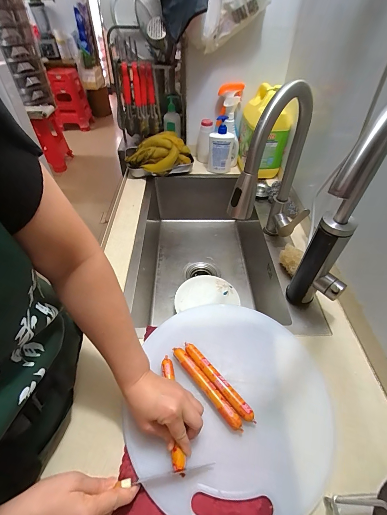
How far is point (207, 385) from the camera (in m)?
0.43
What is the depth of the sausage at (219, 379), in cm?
44.8
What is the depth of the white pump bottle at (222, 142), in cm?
94.8
